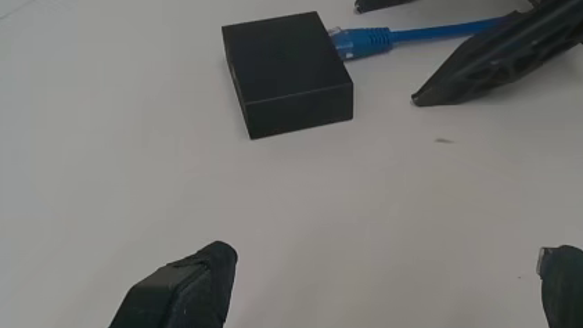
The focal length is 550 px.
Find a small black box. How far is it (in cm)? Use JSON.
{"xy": [292, 83], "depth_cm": 21.2}
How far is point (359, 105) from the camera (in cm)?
22.8
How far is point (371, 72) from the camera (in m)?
0.241
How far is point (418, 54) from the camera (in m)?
0.249
